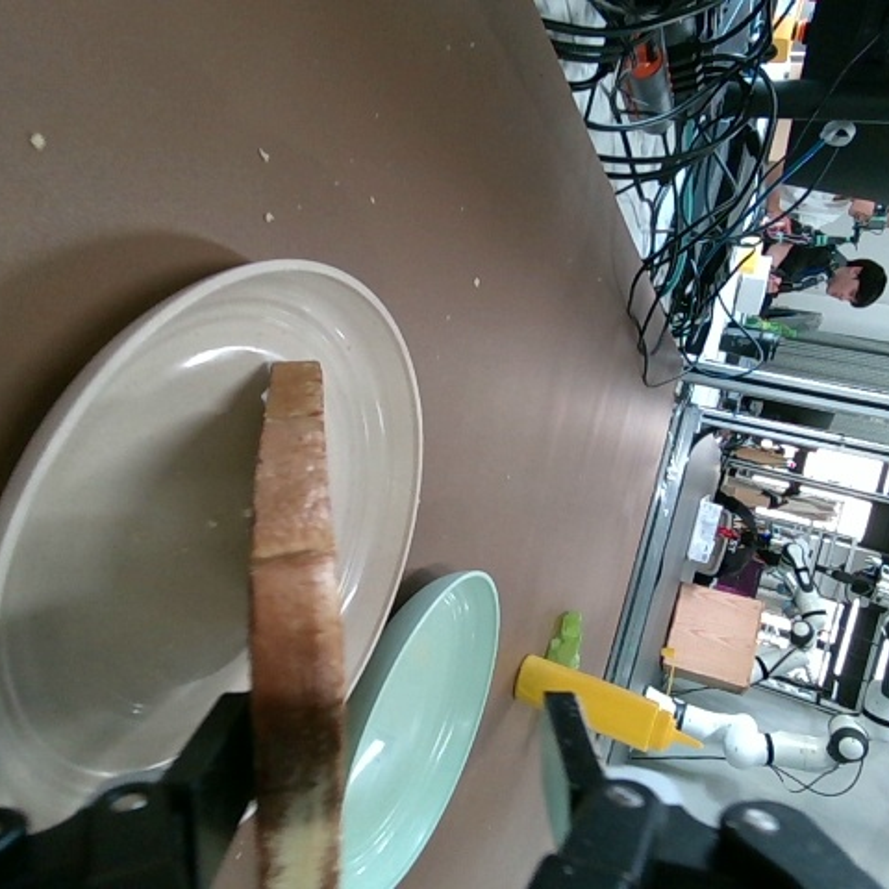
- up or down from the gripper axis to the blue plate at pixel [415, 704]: down
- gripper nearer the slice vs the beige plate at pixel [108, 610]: the slice
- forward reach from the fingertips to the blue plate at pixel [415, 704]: 28.2 centimeters
